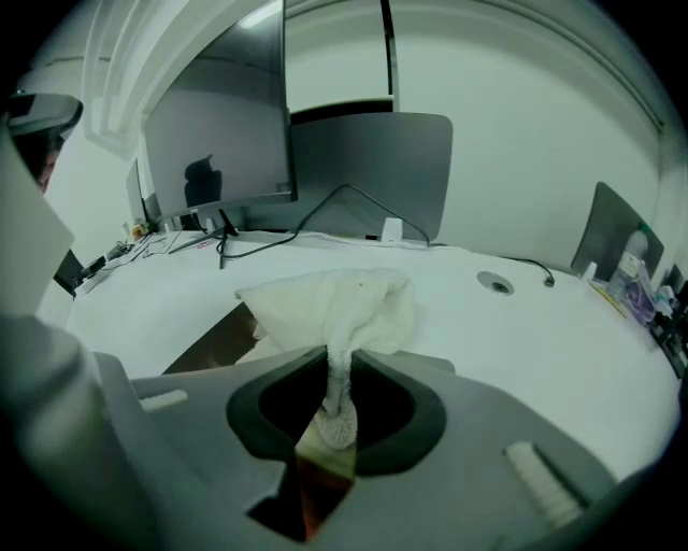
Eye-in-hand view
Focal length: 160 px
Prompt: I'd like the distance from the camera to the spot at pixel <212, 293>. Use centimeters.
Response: 20.4 centimeters.

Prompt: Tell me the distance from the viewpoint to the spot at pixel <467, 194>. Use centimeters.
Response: 24.2 centimeters.

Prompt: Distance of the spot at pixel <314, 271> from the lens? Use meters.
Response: 0.249 meters.

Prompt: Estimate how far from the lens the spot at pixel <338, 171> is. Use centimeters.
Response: 27.5 centimeters.

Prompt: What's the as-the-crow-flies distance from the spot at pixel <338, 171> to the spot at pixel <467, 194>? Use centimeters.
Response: 24.6 centimeters.

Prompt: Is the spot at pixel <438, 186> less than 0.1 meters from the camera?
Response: No.

